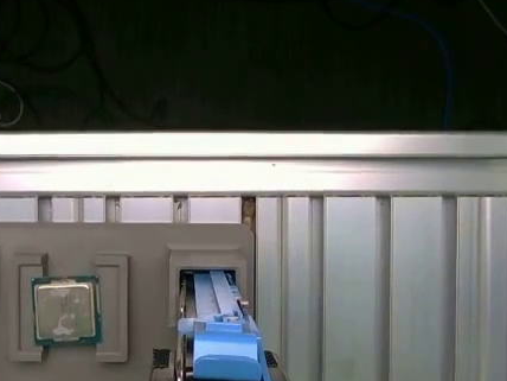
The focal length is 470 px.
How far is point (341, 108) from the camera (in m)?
1.121
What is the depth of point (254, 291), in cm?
27.0
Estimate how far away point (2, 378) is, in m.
0.266
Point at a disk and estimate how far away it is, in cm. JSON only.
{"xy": [220, 367], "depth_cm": 12.3}
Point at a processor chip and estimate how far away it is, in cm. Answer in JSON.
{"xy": [66, 312], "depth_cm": 25.5}
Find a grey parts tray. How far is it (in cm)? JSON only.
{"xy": [133, 243], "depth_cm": 26.5}
